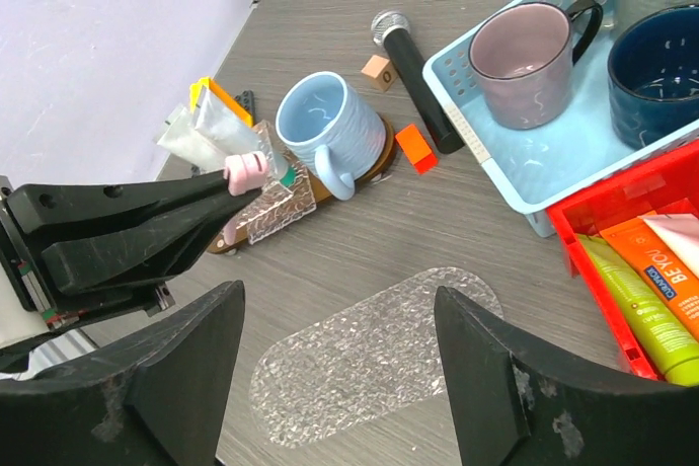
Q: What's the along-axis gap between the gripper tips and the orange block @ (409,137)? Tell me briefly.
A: Approx. 33.0 centimeters.
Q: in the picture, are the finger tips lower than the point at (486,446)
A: No.
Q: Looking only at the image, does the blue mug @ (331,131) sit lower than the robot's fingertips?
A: No.
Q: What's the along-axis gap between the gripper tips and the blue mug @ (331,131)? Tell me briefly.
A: Approx. 28.8 centimeters.
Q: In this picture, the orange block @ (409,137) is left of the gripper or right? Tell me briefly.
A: Right, as far as I can tell.
